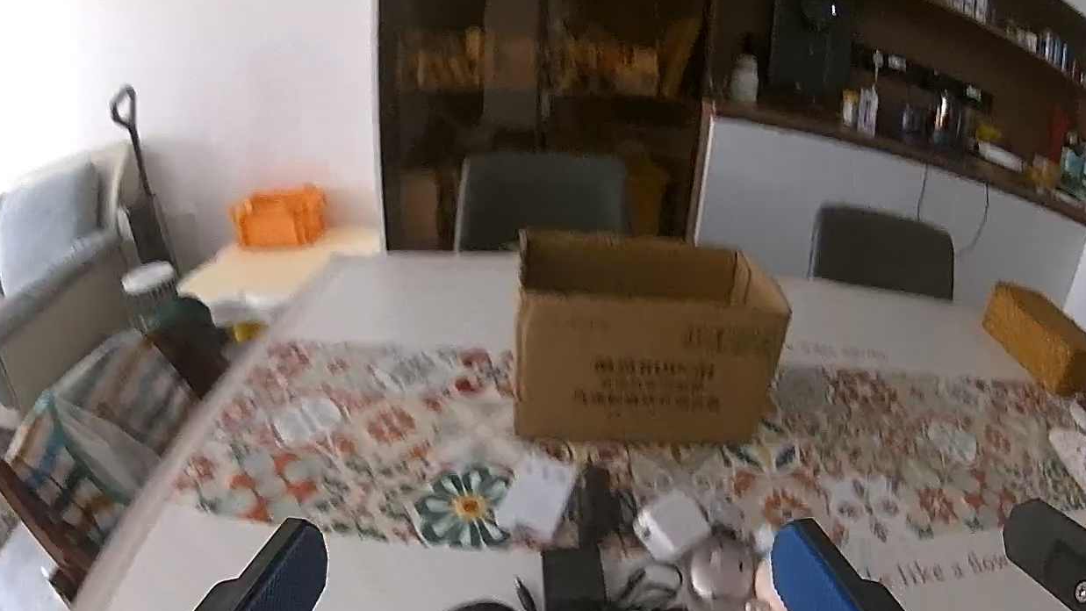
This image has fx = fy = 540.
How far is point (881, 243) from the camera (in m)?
0.880
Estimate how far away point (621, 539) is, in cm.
40.8
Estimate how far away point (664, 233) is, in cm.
149.9
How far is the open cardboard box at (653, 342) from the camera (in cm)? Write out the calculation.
True size ≈ 22.9 cm
Opposite edges: (514, 336), (782, 349)
Apparent size = √((782 - 514)² + (349 - 336)²) = 268 px
Distance from the camera = focal length · true size / apparent size = 540 · 22.9 / 268 = 46.1 cm
